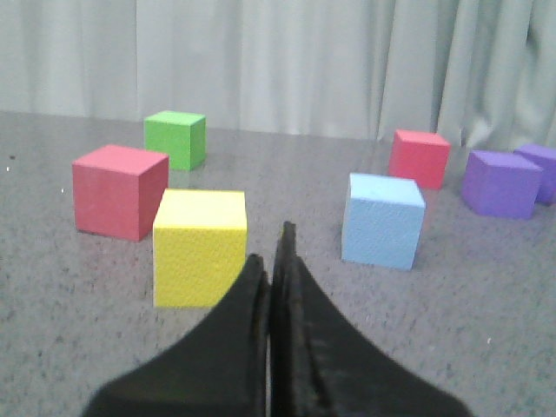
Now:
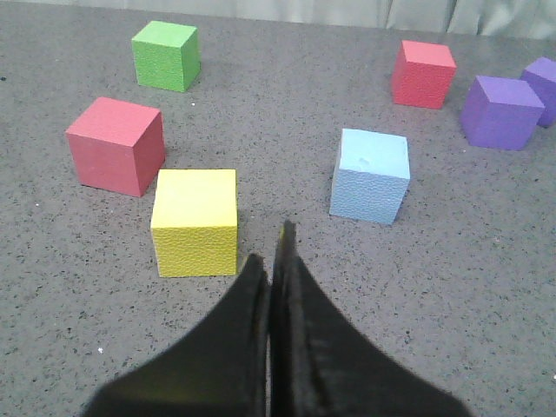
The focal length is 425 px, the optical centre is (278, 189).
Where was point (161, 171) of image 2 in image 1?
[165, 192]
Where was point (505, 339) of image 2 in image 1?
out of view
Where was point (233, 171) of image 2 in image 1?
[241, 196]
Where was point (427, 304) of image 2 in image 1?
[466, 340]
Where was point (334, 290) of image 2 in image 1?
[356, 323]
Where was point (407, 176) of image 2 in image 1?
[421, 205]
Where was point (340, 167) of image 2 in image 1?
[351, 198]
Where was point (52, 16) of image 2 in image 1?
[69, 122]
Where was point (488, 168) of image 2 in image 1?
[500, 231]
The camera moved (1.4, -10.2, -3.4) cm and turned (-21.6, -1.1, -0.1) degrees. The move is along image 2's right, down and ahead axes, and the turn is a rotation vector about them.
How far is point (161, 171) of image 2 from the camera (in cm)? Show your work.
Same point in image 1: (165, 192)
Lens distortion: small
With the camera's turn undone = (165, 192) rotated by (21.6, 1.1, 0.1) degrees = (166, 24)
Disparity in y = 24 - 171 = -147 px
Pixels from centre = 24 - 189 = -165 px
Depth = (focal length * move down - pixels from centre * move ahead) / disparity = (425 * (-10.2) - (-165) * (-3.4)) / (-147) = (-4335 - 561) / (-147) = -4896 / (-147) = 33.3 cm
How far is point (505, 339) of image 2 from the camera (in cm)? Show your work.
Same point in image 1: out of view, so can't triangulate
Estimated depth: about 32.0 cm
